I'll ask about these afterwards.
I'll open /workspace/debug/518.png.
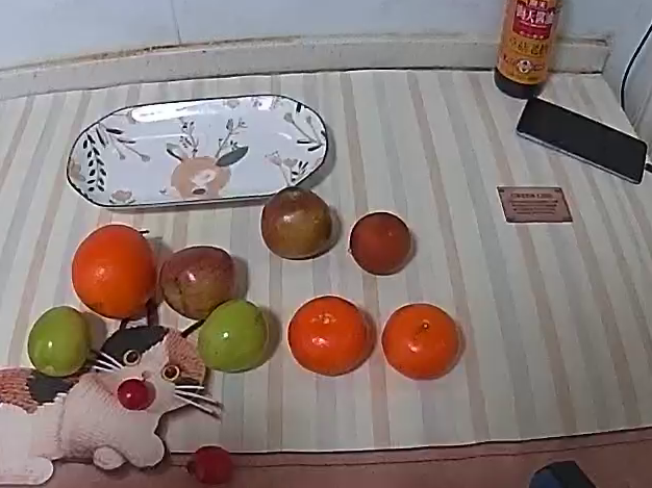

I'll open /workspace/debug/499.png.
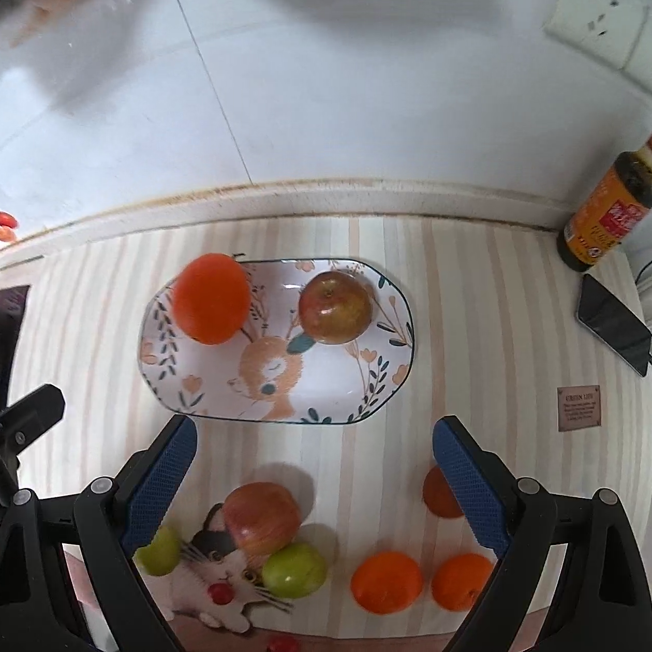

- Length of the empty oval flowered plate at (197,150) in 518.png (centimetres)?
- 28.6cm
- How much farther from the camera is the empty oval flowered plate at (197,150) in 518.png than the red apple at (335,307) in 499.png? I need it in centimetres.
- 43.1cm
